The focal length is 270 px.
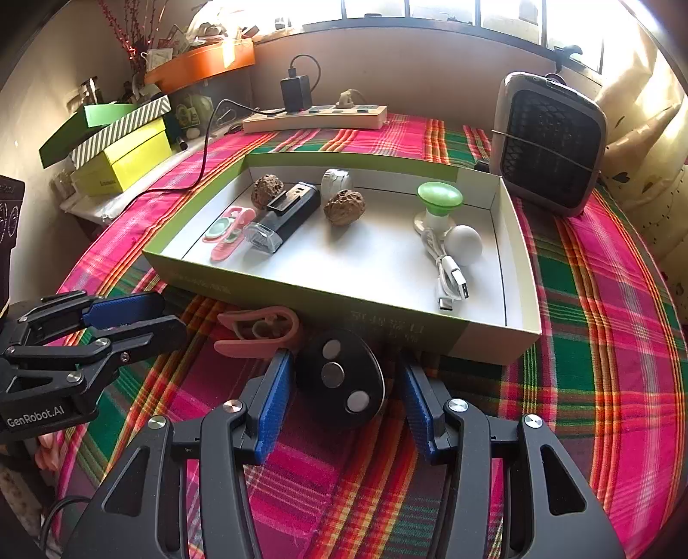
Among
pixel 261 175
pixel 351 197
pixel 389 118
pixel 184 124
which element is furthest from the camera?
pixel 184 124

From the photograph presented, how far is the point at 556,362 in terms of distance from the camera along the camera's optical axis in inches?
4.45

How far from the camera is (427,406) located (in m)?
0.077

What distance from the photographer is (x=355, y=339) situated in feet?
0.355

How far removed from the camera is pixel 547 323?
0.130 meters

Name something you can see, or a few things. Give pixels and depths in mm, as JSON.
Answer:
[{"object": "box", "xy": [523, 258], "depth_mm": 122}, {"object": "black disc", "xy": [340, 379], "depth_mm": 103}]

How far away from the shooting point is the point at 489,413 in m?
0.104

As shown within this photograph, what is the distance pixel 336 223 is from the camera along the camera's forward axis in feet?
0.605

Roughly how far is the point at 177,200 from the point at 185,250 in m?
0.129

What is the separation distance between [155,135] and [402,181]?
486 mm

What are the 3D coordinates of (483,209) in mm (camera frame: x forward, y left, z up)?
(198, -121, 68)

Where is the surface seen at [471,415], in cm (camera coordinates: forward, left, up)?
(7.0, -4.1, -4.0)

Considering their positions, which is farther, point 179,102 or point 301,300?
point 179,102

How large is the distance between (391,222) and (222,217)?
0.483ft

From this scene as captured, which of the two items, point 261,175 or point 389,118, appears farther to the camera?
point 389,118

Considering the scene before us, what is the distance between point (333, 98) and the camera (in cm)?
48.6

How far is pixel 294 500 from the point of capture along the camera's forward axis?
0.285 feet

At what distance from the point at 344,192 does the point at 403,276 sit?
0.250ft
